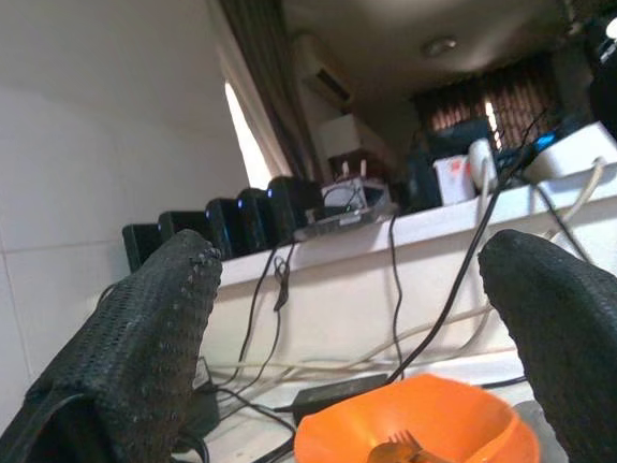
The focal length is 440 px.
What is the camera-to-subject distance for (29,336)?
0.670 metres

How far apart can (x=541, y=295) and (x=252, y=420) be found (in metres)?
0.637

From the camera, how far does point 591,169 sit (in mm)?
469

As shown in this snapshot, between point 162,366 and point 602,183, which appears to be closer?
point 162,366

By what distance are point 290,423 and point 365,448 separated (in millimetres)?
186

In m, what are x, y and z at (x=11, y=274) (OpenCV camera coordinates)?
(-0.452, 0.065, 0.669)

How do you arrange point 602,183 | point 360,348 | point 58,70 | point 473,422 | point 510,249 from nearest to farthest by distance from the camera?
point 510,249 → point 473,422 → point 602,183 → point 360,348 → point 58,70

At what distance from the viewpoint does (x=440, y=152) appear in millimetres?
606

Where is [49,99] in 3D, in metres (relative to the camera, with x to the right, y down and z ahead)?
(-0.479, -0.245, 0.805)

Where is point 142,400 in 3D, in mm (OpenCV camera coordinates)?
(-24, 25, 65)

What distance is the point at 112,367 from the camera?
0.198 feet

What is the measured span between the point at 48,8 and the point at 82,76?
13.6cm

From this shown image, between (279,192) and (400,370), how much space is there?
0.318 metres

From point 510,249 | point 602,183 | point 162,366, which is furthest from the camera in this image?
point 602,183

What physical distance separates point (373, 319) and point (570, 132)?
1.113ft

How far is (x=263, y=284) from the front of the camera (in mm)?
676

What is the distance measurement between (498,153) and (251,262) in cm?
37.7

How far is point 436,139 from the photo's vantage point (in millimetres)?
606

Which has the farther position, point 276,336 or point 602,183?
point 276,336

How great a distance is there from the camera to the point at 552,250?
82mm

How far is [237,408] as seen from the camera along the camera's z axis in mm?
673

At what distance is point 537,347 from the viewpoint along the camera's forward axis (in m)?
0.081

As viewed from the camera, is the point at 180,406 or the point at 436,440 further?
the point at 436,440
